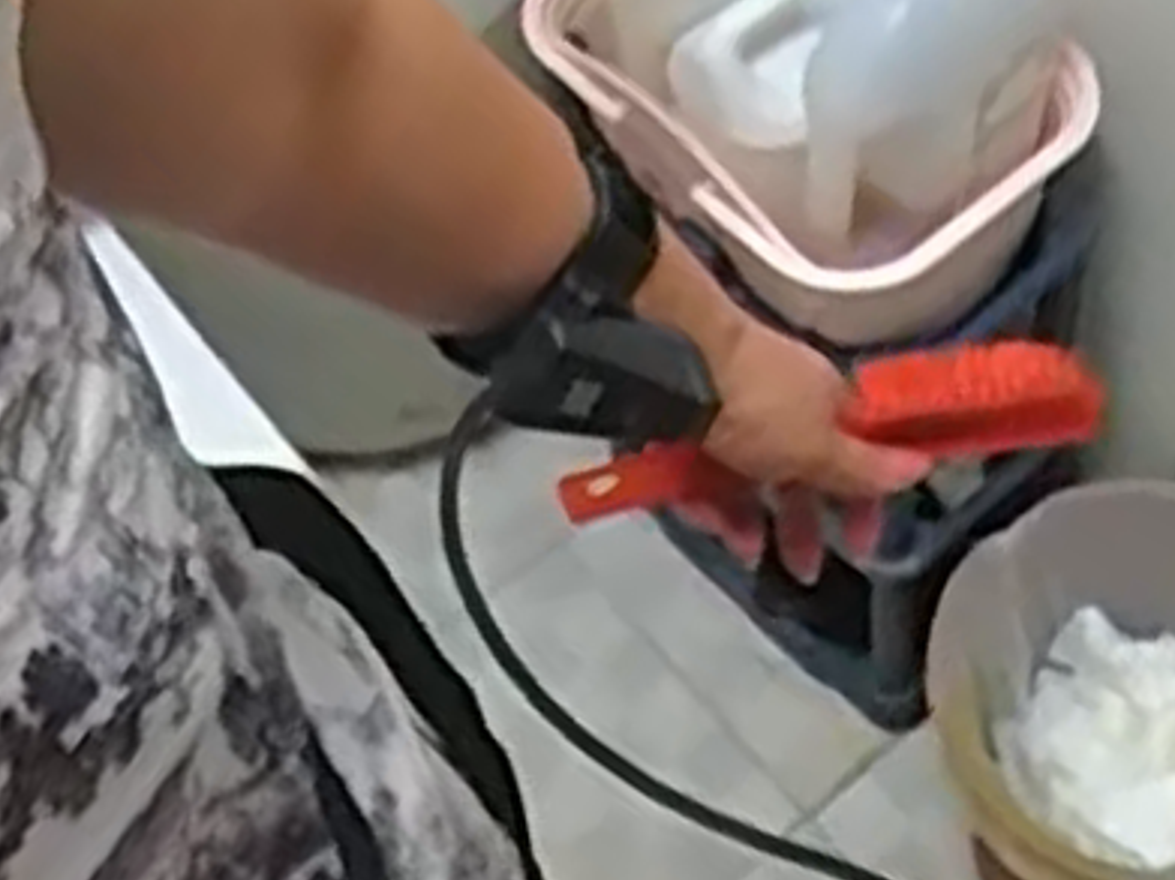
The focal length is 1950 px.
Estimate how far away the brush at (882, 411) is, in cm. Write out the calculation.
Edges: (561, 478), (1098, 379)
True span parallel to the image plane ~ 20.0 cm
Apparent span = sqrt((1098 - 561)**2 + (478 - 379)**2) = 546 px
Depth = focal length * true span / apparent span = 1950 * 20.0 / 546 = 71.4 cm
